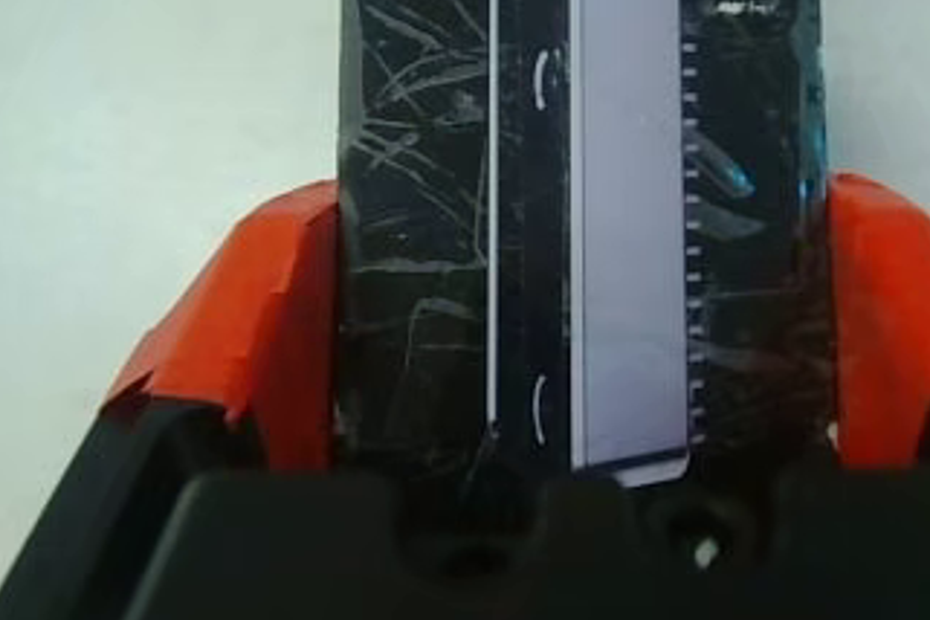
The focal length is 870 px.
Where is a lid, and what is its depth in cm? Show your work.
Position in the image: (577, 73)
Edge pixels: (343, 52), (818, 52)
Size in the image = 818 - 343 = 475 px
Real size: about 6.0 cm
Depth = focal length * real size / size in the image = 870 * 6.0 / 475 = 11.0 cm
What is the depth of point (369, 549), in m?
0.056
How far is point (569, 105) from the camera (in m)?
0.107
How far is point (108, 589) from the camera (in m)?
0.066
